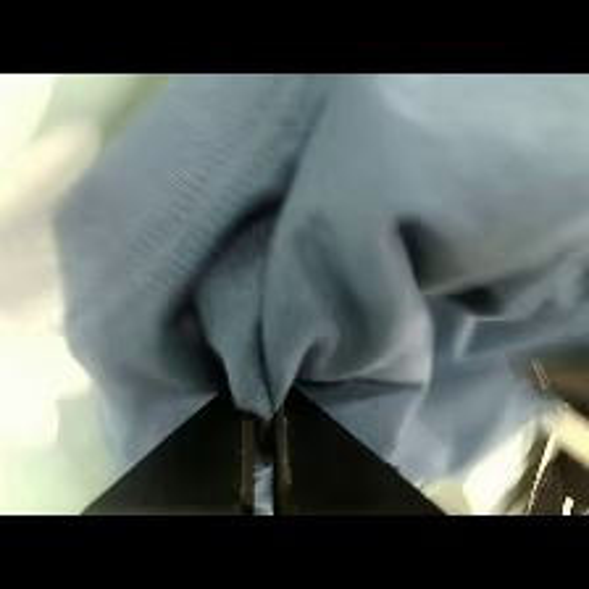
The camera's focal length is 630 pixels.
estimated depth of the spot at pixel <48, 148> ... 15.7 cm
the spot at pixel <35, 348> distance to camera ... 17.7 cm
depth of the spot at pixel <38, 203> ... 16.1 cm
